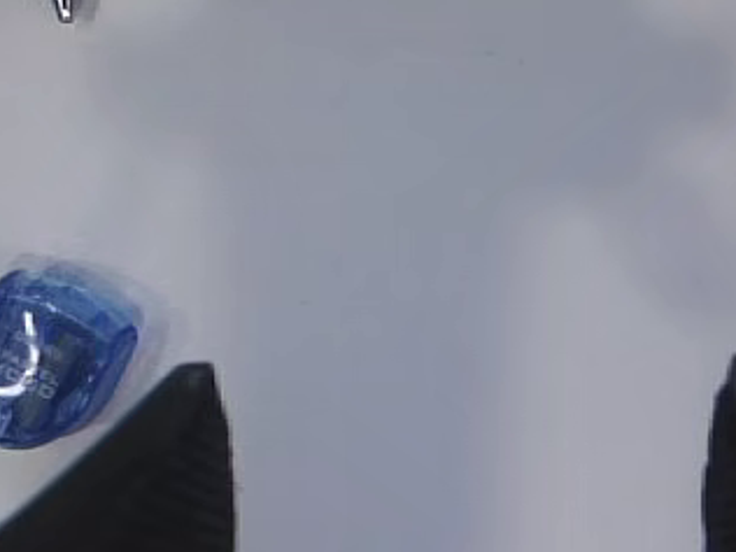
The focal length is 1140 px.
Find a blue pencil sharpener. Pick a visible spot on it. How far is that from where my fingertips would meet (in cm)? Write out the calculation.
Where the fingertips would meet: pixel (461, 391), depth: about 12.1 cm
Blue pencil sharpener: pixel (52, 341), depth: about 28.3 cm
Forward = object depth - fingertip depth = 28.3 - 12.1 = 16.2 cm
Right of the fingertips: about -10.2 cm
Down from the fingertips: about 2.1 cm
Straight-line distance = sqrt(forward^2 + right^2 + down^2) = sqrt(16.2^2 + (-10.2)^2 + 2.1^2) = 19.3 cm
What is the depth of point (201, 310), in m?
0.30
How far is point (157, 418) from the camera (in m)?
0.10
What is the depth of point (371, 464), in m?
0.29
